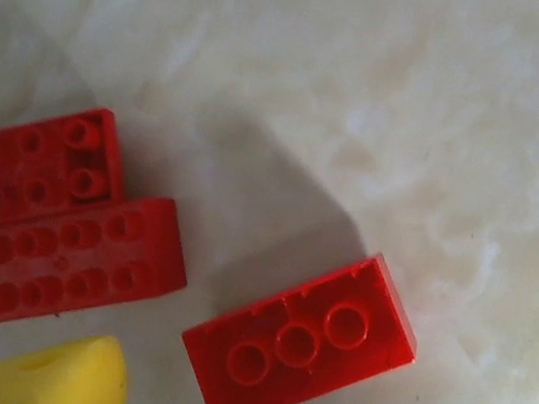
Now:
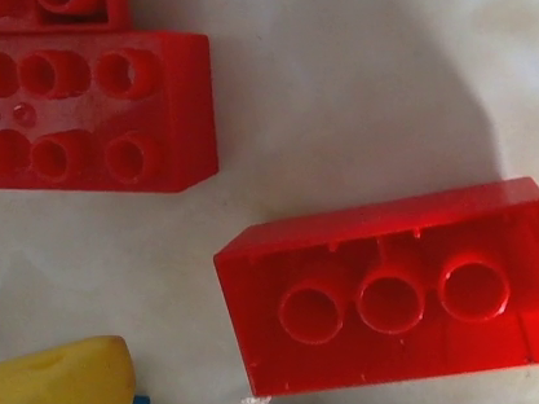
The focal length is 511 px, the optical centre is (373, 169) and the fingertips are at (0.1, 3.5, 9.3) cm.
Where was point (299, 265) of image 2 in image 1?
[237, 330]
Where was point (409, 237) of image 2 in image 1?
[300, 297]
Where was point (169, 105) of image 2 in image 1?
[150, 242]
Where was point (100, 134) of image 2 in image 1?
[107, 267]
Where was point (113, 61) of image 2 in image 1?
[115, 221]
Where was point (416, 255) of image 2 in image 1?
[309, 310]
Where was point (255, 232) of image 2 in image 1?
[210, 318]
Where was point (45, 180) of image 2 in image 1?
[74, 302]
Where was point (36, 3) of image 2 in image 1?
[70, 194]
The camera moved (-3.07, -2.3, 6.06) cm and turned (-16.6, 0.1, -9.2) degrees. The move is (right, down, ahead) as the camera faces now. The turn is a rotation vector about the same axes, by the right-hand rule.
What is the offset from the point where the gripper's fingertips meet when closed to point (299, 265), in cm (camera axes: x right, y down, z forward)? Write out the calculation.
Match in image 1: (237, 330)
Lens distortion: small
Corrected for the turn = (237, 330) rotated by (16.6, -0.1, 9.2) degrees = (230, 155)
Parallax in y = 155 - 265 = -110 px
Pixels from centre = 155 - 169 = -14 px
Depth = (focal length × move down - pixels from centre × move ahead) / parallax = (511 × (-2.3) - (-14) × 6.06) / (-110) = (-1175.3 - (-84.84)) / (-110) = -1090.46 / (-110) = 9.9 cm
Right of the camera = (x - centre x) × depth / focal length = (299 - 373) × 9.9 / 511 = -1.4 cm
Down from the camera = (y - centre y) × depth / focal length = (265 - 169) × 9.9 / 511 = 1.9 cm
Offset = (right, down, depth) - fingertips = (-1.4, 1.9, 9.9) - (0.1, 3.5, 9.3) = (-1.5, -1.6, 0.6) cm
Would the fingertips close on that exact spot? maybe
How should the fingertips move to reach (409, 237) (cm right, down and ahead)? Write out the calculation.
Match in image 1: (300, 297)
Lens distortion: small
Corrected for the turn = (300, 297) rotated by (16.6, -0.1, 9.2) degrees = (294, 134)
Parallax in x = 294 - 409 = -115 px
Pixels from centre = 294 - 373 = -79 px
Depth = (focal length × move right - pixels from centre × move ahead) / parallax = (511 × (-3.07) - (-79) × 6.06) / (-115) = (-1568.77 - (-478.74)) / (-115) = -1090.03 / (-115) = 9.5 cm
Right of the camera = (x - centre x) × depth / focal length = (409 - 373) × 9.5 / 511 = 0.7 cm
Down from the camera = (y - centre y) × depth / focal length = (237 - 169) × 9.5 / 511 = 1.3 cm
Offset = (right, down, depth) - fingertips = (0.7, 1.3, 9.5) - (0.1, 3.5, 9.3) = (0.6, -2.2, 0.2) cm
Would the fingertips close on that exact spot? no
